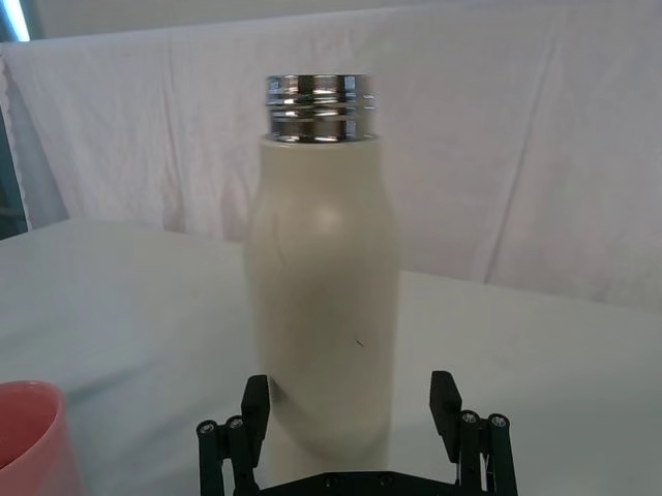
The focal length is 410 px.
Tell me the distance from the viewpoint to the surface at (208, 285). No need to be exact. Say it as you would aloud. twenty inches
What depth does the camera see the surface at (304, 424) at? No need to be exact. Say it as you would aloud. seven inches
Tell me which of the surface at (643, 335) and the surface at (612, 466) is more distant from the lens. the surface at (643, 335)
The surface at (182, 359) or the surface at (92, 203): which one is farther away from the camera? the surface at (92, 203)
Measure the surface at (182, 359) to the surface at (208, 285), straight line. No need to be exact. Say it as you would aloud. six inches
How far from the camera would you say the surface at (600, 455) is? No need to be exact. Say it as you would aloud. ten inches
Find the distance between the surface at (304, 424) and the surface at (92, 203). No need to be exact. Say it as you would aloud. thirty-two inches
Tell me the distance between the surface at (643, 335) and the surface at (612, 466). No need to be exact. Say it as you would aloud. seven inches
